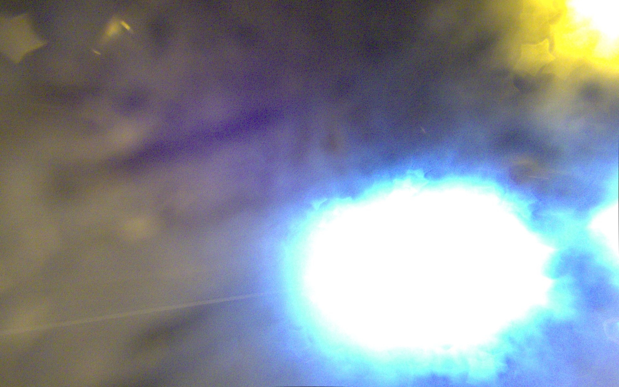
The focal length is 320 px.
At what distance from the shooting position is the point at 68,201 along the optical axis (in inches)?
198

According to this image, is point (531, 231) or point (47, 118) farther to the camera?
point (47, 118)

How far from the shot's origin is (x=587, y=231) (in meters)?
4.19

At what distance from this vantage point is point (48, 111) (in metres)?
4.90

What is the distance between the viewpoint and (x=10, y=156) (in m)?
4.68

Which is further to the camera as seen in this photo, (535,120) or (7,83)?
(535,120)

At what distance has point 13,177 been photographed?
473cm

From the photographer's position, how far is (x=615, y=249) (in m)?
4.42

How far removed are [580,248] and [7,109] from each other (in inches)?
315

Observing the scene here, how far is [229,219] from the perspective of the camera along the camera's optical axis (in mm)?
6310

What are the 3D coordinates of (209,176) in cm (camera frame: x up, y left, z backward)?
(37, 199, -618)

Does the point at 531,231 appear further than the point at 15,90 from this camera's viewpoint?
No

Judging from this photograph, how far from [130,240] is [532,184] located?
617cm

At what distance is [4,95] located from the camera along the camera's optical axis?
4608 millimetres

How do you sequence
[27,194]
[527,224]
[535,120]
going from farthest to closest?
[535,120], [27,194], [527,224]

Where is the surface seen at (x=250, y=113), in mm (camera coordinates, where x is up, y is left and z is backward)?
(1612, 1259, -6489)

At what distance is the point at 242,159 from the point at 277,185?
915 mm

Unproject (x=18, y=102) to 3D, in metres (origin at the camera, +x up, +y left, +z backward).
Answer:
(1.33, 4.34, -4.70)

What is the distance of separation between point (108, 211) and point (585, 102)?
15.2m

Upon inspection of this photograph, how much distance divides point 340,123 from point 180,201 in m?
4.01

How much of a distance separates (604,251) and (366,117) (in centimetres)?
517

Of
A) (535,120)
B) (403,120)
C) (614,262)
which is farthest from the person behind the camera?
(535,120)

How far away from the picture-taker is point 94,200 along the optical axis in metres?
5.20
